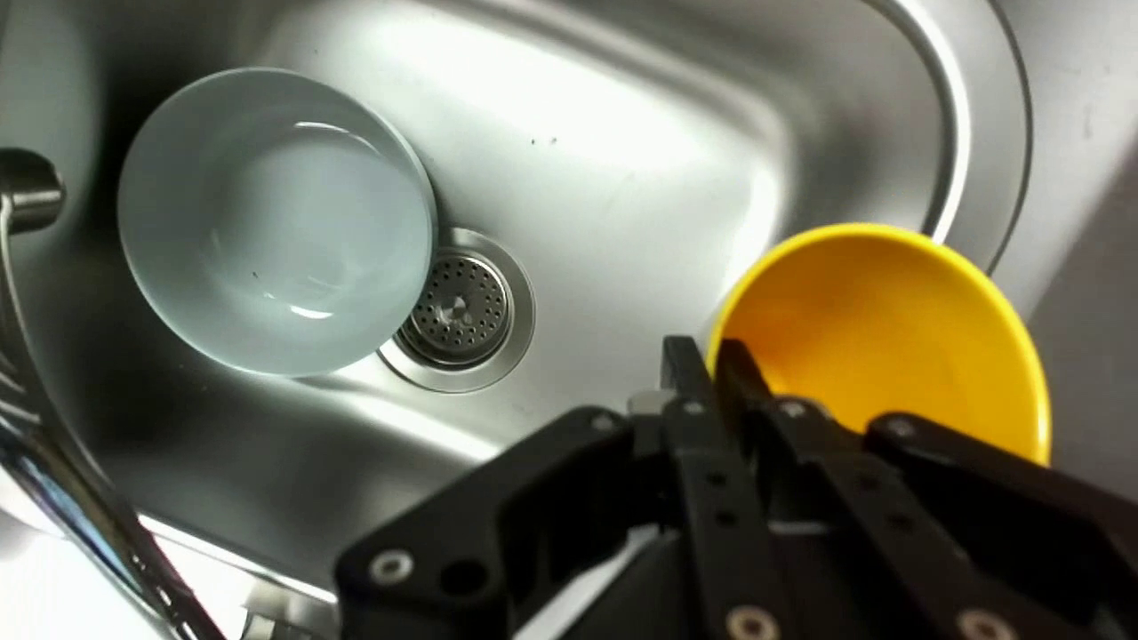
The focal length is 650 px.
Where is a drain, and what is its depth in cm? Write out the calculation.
Location: (456, 327)
Edges: (438, 363), (487, 264)
Apparent size = sqrt((487 - 438)**2 + (363 - 264)**2) = 110 px
Physical size ~ 7.8 cm
Distance = focal length * physical size / apparent size = 650 * 7.8 / 110 = 46.1 cm
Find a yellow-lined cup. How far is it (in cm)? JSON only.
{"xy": [878, 327], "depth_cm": 18.9}
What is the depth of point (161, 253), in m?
0.393
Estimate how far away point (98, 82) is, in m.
0.350
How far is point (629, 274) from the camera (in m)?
0.427
